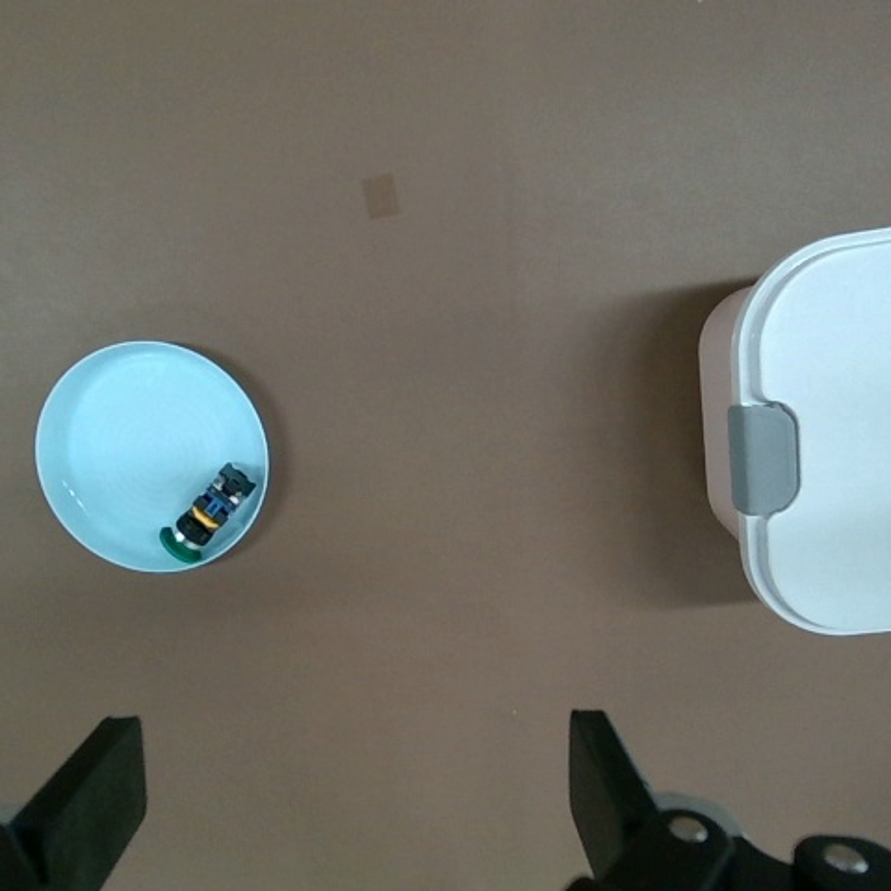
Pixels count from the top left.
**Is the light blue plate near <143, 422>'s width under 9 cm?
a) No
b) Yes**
a

